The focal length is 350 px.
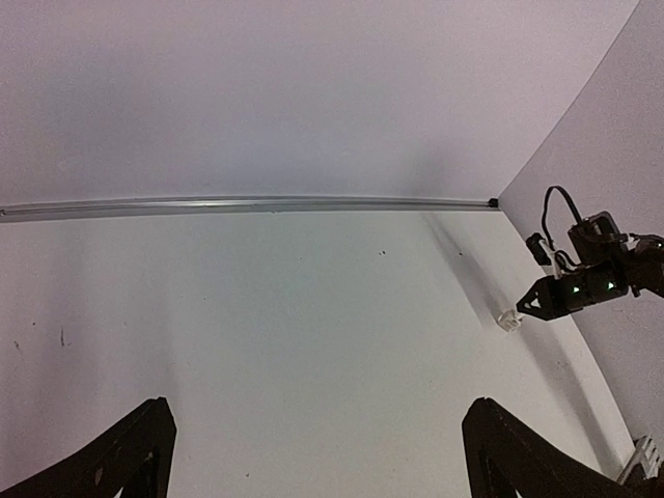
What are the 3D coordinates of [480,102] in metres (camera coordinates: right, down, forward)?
(0.298, -0.265, 0.587)

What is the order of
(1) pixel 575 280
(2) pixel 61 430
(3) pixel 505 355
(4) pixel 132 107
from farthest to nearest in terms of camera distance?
(3) pixel 505 355, (1) pixel 575 280, (4) pixel 132 107, (2) pixel 61 430

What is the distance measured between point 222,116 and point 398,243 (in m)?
0.370

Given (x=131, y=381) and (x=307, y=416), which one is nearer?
(x=131, y=381)

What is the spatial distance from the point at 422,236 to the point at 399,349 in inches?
10.35

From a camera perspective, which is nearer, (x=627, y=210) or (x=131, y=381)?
(x=131, y=381)

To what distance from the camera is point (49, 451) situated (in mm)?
243

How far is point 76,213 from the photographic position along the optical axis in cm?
44.1

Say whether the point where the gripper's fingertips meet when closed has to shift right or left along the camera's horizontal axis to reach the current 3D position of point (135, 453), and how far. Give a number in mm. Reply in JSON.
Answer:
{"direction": "left", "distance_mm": 48}

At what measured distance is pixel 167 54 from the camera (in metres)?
0.353

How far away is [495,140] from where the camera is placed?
69.5 cm

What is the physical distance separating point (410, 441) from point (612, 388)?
602mm

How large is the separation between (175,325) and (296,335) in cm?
15.3

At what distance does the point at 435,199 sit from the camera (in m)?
0.792

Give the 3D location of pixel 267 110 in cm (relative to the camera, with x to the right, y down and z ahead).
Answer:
(-7.9, -18.6, 47.3)

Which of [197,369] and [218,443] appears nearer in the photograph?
[218,443]

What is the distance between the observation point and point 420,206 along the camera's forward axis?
74.6 centimetres

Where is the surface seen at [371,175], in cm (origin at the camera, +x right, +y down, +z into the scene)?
(9.3, -12.7, 66.4)

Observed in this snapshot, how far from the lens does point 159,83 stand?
381 millimetres

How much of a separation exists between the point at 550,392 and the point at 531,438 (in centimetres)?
61.9

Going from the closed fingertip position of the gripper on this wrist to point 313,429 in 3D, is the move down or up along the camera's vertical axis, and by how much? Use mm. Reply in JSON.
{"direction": "down", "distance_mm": 163}

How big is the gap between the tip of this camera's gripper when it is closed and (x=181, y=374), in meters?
0.325

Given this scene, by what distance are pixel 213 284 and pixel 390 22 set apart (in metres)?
0.429

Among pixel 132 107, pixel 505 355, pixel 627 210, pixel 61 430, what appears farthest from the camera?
pixel 627 210

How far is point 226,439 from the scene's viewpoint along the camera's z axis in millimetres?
329

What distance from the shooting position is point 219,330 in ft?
1.349

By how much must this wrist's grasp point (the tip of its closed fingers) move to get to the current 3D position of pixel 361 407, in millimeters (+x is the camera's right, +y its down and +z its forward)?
(47, 152, 311)
